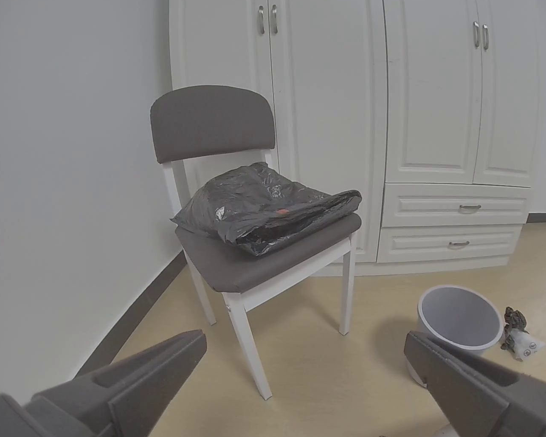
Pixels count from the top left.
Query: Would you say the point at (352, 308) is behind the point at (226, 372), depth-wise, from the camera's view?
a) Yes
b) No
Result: a
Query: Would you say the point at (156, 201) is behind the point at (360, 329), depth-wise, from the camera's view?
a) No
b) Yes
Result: b
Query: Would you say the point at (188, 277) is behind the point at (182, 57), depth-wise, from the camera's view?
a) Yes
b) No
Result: a
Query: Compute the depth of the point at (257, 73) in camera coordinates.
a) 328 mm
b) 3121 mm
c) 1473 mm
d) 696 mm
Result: d
